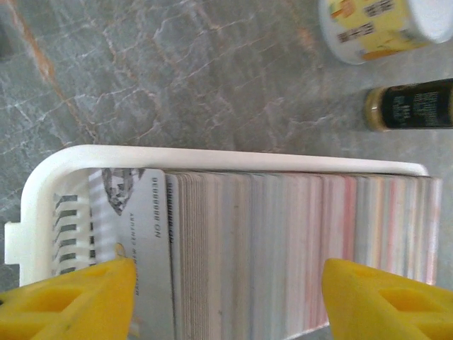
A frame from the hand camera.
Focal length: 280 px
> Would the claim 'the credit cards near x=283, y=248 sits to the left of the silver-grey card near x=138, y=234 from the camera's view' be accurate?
no
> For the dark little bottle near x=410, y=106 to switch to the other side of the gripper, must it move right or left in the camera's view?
left
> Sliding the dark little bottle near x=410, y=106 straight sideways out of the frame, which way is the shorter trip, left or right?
right
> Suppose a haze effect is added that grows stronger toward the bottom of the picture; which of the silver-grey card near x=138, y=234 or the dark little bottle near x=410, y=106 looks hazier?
the silver-grey card
